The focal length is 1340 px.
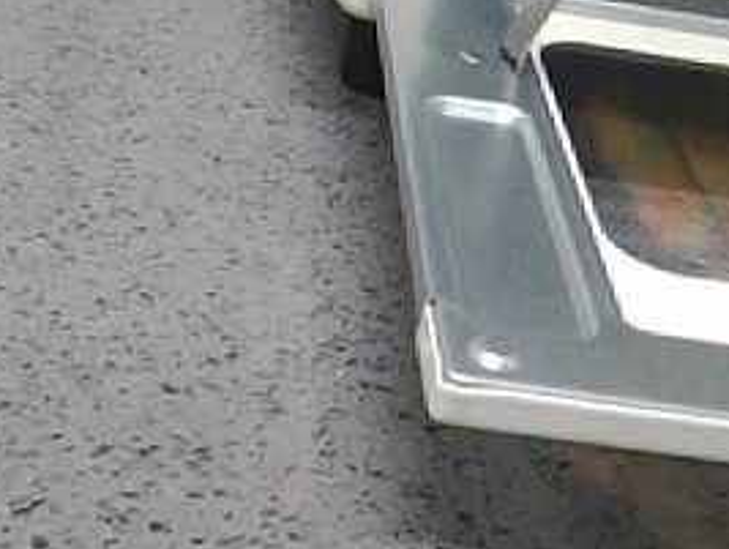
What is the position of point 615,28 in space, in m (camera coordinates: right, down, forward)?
(0.054, -0.053, 0.302)

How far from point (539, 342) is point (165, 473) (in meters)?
0.06

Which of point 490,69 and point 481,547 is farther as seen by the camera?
point 490,69

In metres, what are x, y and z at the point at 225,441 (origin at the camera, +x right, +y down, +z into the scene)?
(-0.022, 0.027, 0.214)

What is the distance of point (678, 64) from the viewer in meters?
0.30

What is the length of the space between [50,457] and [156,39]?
170 millimetres

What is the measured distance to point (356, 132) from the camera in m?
0.32

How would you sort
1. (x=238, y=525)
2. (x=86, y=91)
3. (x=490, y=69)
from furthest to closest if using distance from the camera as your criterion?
(x=86, y=91), (x=490, y=69), (x=238, y=525)

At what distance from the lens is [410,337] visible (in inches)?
9.84

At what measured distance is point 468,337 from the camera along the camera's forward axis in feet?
0.61

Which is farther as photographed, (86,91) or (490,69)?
(86,91)

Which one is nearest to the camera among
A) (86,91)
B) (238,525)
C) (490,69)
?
(238,525)

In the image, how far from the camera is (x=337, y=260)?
27.0 cm

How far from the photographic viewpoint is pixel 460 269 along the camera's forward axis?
200 mm

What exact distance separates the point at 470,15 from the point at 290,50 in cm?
8.8

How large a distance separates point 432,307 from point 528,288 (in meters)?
0.02

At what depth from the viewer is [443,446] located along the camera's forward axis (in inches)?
8.77

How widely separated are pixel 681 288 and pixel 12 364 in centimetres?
10.8

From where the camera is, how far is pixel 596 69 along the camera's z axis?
0.984 ft

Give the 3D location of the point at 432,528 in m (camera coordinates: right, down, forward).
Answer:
(0.010, 0.039, 0.205)

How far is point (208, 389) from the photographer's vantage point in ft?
0.74

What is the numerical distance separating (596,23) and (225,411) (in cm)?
13.4
